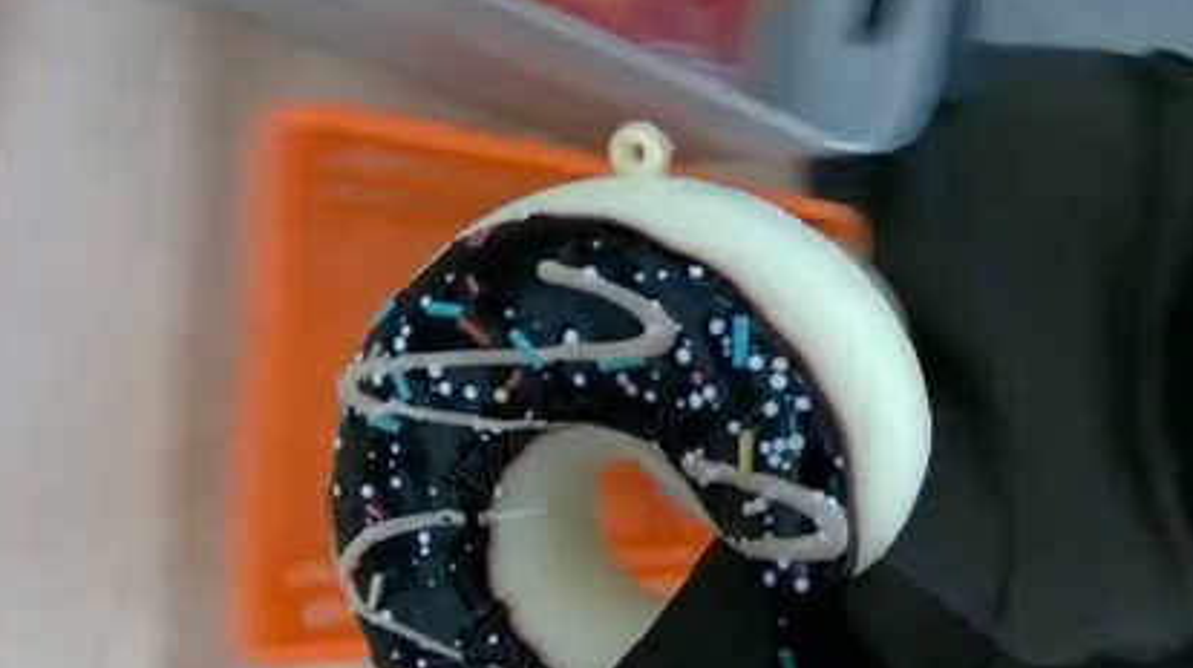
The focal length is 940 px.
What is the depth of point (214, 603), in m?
0.23
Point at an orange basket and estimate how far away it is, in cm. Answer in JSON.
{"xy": [376, 179], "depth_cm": 20.0}
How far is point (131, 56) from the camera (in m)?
0.21
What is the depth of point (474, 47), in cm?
20.9
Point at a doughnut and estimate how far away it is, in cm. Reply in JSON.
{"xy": [638, 323], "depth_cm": 9.7}
